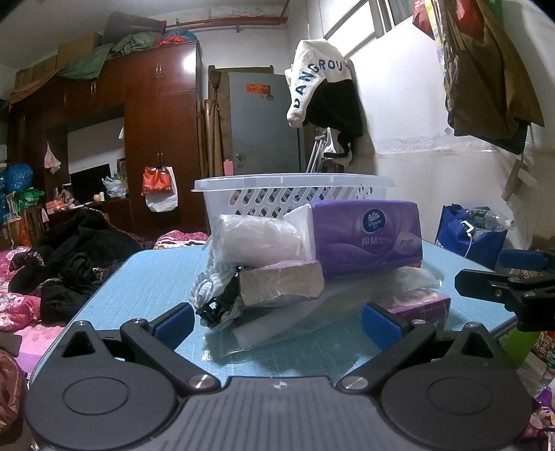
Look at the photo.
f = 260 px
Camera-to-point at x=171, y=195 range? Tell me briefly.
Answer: 229.6 cm, roughly.
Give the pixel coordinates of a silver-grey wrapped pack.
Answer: x=280, y=284
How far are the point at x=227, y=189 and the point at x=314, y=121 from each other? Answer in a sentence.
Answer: It's about 125.8 cm.
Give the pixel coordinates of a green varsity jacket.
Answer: I'd need a view that shows the green varsity jacket, and this one doesn't.
